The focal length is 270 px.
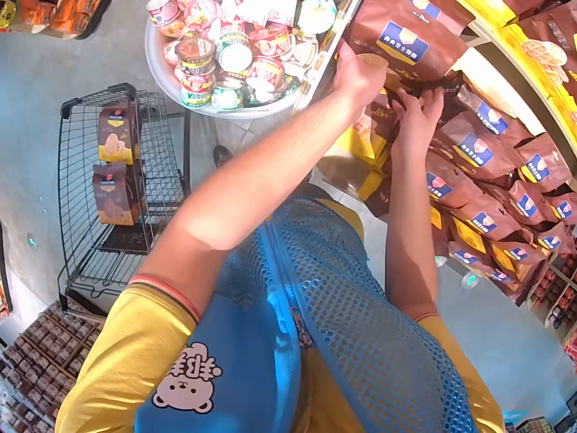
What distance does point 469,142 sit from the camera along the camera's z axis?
395mm

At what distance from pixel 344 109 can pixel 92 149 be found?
3.393 ft

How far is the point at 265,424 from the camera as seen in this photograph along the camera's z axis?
0.487 feet

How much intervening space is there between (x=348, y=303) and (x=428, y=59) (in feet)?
1.292

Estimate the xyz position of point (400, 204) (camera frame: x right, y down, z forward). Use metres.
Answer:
(0.167, -0.017, 0.382)

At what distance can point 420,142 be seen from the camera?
0.348 m

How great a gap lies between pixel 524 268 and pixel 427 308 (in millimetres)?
563

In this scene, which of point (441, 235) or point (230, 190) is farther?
point (441, 235)

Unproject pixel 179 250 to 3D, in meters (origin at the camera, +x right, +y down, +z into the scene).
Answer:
(-0.099, 0.031, 0.232)

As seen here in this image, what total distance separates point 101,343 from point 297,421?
0.168m

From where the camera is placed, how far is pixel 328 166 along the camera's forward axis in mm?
676

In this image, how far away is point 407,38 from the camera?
1.102 feet

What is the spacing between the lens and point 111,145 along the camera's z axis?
0.886m

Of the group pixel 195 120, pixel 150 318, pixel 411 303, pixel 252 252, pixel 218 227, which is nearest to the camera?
pixel 150 318

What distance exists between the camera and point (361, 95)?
0.991 feet

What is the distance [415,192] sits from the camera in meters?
0.368

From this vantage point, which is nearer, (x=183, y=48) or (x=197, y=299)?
(x=197, y=299)

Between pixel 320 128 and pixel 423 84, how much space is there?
40.3 centimetres

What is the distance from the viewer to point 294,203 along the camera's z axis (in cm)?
52.5

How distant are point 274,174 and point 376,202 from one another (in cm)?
38.6

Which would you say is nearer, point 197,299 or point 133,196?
point 197,299

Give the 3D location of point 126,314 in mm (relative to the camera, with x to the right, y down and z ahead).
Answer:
(-135, 83, 188)

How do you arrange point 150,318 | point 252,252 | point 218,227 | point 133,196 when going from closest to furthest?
point 150,318 < point 218,227 < point 252,252 < point 133,196
